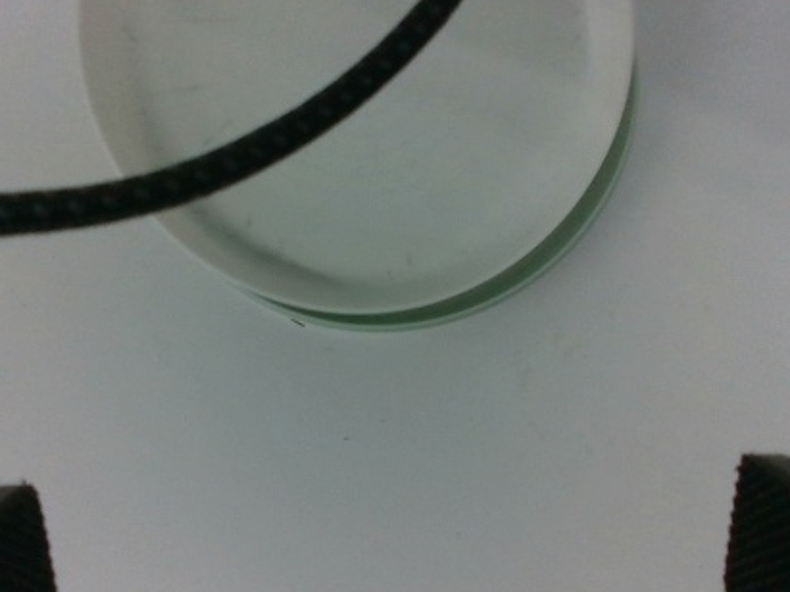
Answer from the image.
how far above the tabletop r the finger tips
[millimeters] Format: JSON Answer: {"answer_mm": 186}
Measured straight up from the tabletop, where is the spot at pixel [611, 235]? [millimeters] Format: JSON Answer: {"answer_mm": 0}
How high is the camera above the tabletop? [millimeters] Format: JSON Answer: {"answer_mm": 309}
